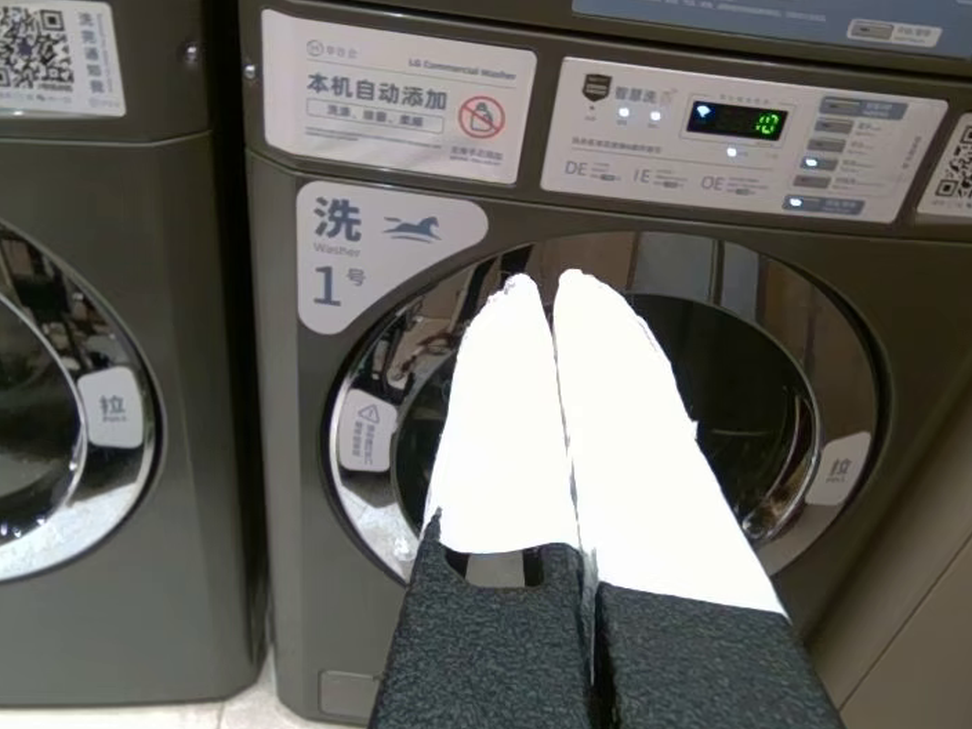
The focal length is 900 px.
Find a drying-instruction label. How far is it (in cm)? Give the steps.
Position in the image: (383, 100)
Edge pixels: (262, 79), (525, 120)
Apparent span = √((525 - 262)² + (120 - 79)²) = 266 px
Actual span ≈ 18.9 cm
Depth = focal length × actual span / apparent span = 900 × 18.9 / 266 = 63.9 cm
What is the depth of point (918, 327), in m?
0.788
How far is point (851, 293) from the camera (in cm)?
75.3
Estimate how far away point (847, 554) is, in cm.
101.2
